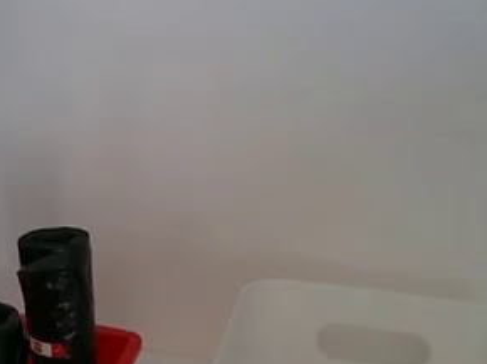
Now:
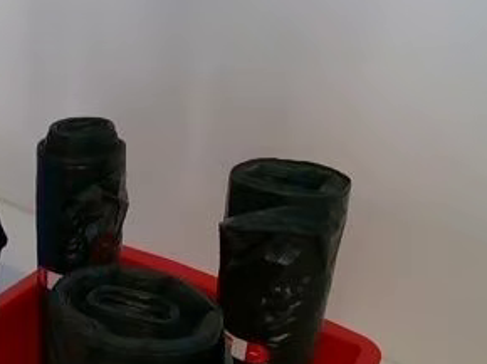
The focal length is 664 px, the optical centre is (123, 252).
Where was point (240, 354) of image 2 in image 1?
[48, 353]
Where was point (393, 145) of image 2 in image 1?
[129, 206]
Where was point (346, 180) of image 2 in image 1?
[85, 233]
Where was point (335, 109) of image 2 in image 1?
[88, 189]
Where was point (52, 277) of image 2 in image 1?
out of view
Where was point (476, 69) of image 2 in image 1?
[163, 153]
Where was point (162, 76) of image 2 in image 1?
out of view
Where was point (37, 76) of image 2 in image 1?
out of view
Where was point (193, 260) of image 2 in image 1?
hidden
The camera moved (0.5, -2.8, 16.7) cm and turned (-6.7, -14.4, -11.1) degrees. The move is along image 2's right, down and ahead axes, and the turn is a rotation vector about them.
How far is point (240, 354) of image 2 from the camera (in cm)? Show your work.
Same point in image 1: (48, 353)
Lens distortion: small
Without the rotation = (48, 353) rotated by (6.7, 14.4, 11.1) degrees = (204, 275)
Shift in y = 275 - 354 = -79 px
Pixels from centre = 275 - 252 = 23 px
Depth = (focal length * move down - pixels from centre * move ahead) / shift = (664 * (-2.8) - 23 * 16.7) / (-79) = (-1859.2 - 384.1) / (-79) = -2243.3 / (-79) = 28.4 cm
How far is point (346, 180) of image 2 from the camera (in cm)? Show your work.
Same point in image 1: (85, 233)
Lens distortion: small
Without the rotation = (85, 233) rotated by (6.7, 14.4, 11.1) degrees = (265, 163)
Shift in x = 265 - 346 = -81 px
Pixels from centre = 265 - 123 = 142 px
Depth = (focal length * move right - pixels from centre * move ahead) / shift = (664 * 0.5 - 142 * 16.7) / (-81) = (332 - 2371.4) / (-81) = -2039.4 / (-81) = 25.2 cm
